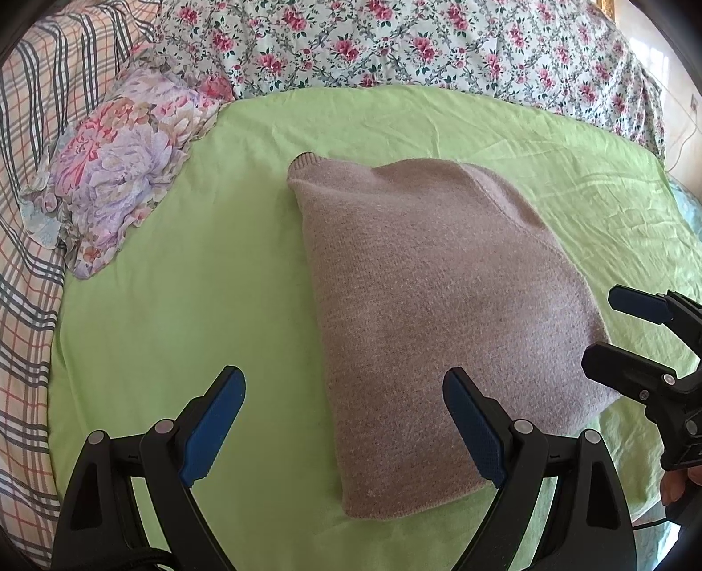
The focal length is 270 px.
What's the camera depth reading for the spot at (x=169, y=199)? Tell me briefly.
Estimated at 337 millimeters.
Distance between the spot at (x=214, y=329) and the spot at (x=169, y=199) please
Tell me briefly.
Straight line: 260 millimeters.
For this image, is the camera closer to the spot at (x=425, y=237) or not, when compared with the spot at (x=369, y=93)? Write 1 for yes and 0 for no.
1
